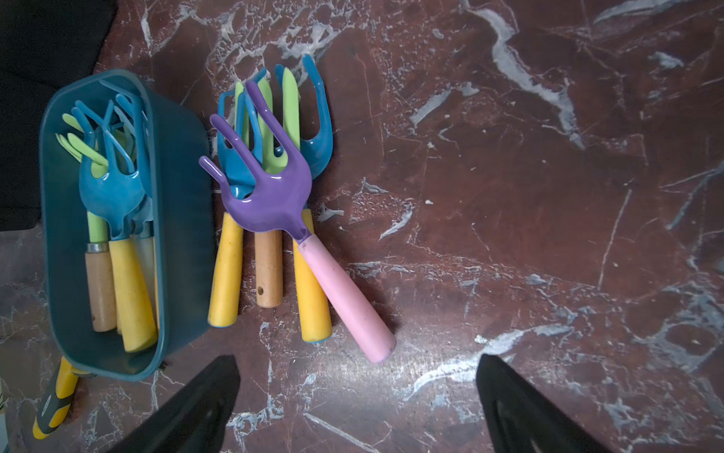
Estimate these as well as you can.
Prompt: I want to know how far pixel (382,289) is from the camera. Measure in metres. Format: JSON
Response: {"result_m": 0.210}

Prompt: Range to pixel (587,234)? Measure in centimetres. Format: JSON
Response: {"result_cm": 16.4}

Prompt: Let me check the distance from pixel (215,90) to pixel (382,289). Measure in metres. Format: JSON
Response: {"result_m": 0.248}

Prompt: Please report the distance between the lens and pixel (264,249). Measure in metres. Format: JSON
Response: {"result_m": 0.219}

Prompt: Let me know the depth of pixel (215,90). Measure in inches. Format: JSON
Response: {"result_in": 10.3}

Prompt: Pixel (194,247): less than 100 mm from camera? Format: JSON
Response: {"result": false}

